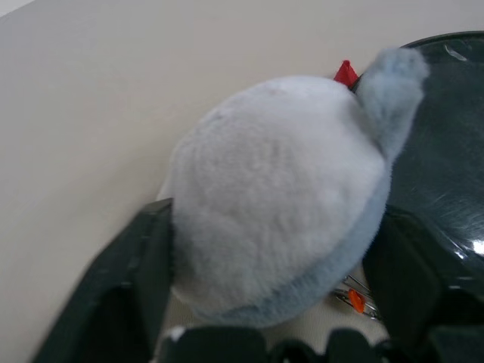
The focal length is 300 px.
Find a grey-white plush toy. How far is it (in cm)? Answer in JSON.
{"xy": [272, 197], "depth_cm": 7.1}
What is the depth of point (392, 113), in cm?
7.2
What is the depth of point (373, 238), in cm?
8.4
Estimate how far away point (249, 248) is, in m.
0.072
